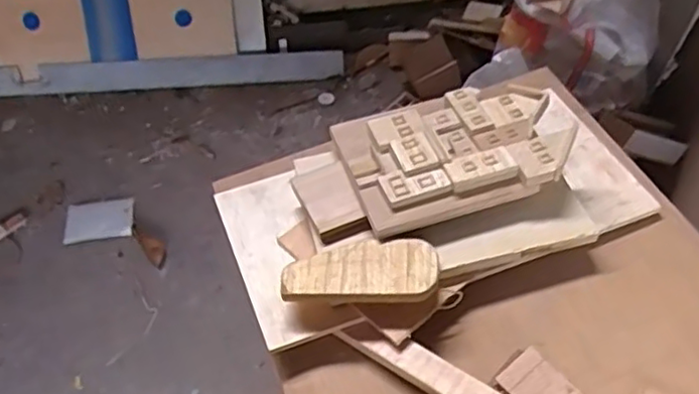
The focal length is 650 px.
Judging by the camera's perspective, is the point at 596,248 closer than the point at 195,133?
Yes

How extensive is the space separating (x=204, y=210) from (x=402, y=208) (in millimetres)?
1241

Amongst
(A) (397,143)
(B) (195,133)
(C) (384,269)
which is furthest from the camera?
(B) (195,133)

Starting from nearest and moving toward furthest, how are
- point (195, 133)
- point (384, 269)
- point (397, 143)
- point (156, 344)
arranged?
point (384, 269) → point (397, 143) → point (156, 344) → point (195, 133)

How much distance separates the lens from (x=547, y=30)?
4.679ft

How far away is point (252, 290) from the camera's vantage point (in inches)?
29.87

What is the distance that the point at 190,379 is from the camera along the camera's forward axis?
5.028 ft

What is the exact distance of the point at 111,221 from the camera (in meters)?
1.867

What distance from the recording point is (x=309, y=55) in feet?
7.442

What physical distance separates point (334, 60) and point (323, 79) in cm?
6.9

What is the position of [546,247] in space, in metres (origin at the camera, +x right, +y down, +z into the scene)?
(0.225, 0.060, 0.736)

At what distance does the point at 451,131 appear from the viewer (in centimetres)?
81.4

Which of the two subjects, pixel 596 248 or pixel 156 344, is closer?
pixel 596 248

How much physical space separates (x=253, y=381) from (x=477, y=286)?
925mm

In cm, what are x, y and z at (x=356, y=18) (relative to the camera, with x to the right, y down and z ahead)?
(2.5, -63.0, 244.3)

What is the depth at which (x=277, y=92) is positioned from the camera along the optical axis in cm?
221.4

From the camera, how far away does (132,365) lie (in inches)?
62.47

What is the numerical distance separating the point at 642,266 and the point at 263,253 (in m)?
0.444

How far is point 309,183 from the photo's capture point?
80.3 cm

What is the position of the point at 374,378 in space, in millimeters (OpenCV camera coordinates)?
(27, 198, 685)

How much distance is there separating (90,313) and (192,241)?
0.326 m

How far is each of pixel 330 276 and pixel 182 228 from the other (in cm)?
123.6

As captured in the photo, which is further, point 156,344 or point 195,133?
point 195,133
